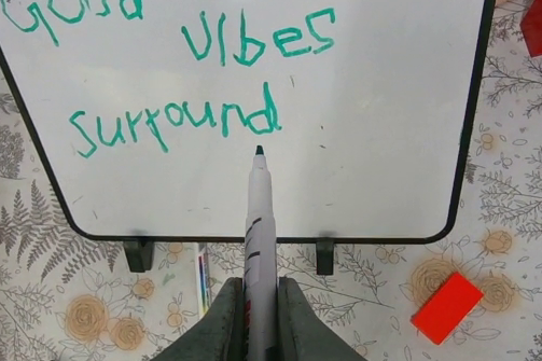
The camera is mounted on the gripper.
If this photo were flipped vertically, top to bottom, would the white marker at 261,269 be on the left or right side of the red block at 458,295?
left
If the red block at 458,295 were put where the white marker at 261,269 is and the white marker at 261,269 where the red block at 458,295 is, would the white marker at 261,269 be moving away from the camera?
yes
Suppose scene points in front of the lens get negative z values. Which object's z is the minimum of the two, the white marker at 261,269 or the red block at 458,295?
the red block
Someone directly in front of the camera, looking back at it, wants to face the red block at 458,295. Should they turn left or right?
left
